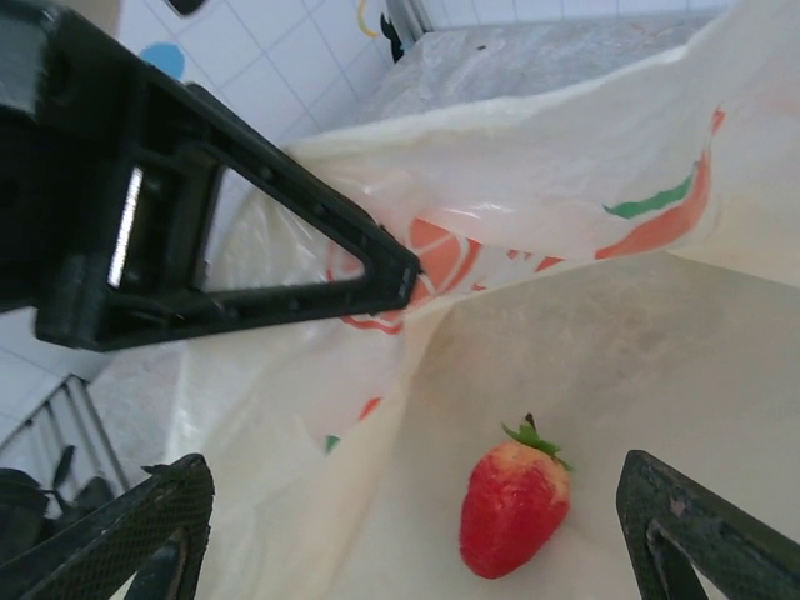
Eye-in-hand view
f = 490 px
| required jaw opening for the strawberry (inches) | 2.1 |
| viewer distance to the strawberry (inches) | 10.4 |
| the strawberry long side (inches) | 3.5 |
